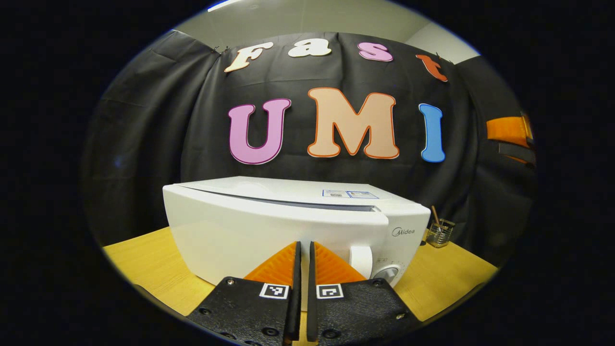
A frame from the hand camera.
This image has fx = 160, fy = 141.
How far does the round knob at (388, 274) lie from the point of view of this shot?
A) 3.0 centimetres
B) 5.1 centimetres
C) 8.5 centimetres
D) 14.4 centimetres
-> D) 14.4 centimetres
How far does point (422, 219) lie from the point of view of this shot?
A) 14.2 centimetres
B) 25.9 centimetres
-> A) 14.2 centimetres
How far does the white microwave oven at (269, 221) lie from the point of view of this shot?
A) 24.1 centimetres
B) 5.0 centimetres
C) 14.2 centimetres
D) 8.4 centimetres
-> C) 14.2 centimetres
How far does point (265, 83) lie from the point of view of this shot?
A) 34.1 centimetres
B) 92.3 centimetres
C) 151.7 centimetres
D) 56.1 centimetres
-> D) 56.1 centimetres
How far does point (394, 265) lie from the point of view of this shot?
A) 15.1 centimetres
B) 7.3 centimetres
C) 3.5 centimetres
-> A) 15.1 centimetres
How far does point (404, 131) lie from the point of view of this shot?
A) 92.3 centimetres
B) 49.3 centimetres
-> B) 49.3 centimetres
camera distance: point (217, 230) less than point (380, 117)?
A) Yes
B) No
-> A) Yes
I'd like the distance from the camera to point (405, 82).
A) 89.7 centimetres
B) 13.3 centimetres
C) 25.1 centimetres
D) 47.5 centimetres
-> D) 47.5 centimetres
